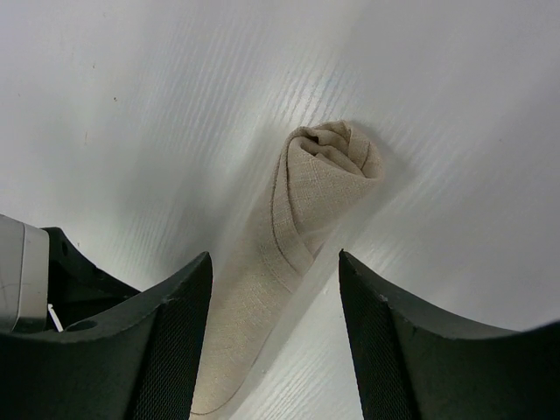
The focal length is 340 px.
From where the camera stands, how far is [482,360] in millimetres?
47

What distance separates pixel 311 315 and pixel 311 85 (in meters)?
0.135

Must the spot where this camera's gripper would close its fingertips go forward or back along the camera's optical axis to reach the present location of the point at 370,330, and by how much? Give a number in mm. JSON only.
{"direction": "back", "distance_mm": 51}

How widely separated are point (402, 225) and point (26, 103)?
31.0 cm

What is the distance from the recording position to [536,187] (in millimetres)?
147

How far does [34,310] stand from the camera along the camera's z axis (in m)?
0.147

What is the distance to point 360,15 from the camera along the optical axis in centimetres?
16.0

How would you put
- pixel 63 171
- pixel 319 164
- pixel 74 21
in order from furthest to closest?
pixel 63 171 → pixel 74 21 → pixel 319 164

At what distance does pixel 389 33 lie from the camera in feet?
0.515

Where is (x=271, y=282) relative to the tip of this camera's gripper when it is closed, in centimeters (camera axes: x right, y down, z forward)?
(-0.2, 1.6, 2.6)

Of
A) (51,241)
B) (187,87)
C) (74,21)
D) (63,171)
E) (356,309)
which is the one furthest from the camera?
(63,171)

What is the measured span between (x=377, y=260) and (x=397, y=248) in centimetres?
1.3

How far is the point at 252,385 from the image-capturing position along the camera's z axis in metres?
0.249

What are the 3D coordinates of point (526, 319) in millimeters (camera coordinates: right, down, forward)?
(118, 52, 161)

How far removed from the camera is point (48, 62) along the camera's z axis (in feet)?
0.851

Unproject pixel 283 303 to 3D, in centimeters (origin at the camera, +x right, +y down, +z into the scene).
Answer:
(0.3, 5.0, 18.5)

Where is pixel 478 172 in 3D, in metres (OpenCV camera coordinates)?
(0.091, -0.017, 0.155)

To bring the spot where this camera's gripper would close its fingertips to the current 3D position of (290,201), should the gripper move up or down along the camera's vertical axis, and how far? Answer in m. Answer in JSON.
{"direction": "up", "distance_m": 0.025}

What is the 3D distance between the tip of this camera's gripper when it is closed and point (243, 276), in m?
0.039

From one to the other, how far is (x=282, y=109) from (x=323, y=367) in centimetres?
16.2

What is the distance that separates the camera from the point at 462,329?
0.068 metres

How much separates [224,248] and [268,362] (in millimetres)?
86

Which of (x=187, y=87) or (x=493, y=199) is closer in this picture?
(x=493, y=199)

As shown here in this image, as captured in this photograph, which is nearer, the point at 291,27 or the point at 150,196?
the point at 291,27

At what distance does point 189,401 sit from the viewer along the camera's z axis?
0.111 metres

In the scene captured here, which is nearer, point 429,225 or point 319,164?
point 319,164

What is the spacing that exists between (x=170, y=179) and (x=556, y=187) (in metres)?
0.214
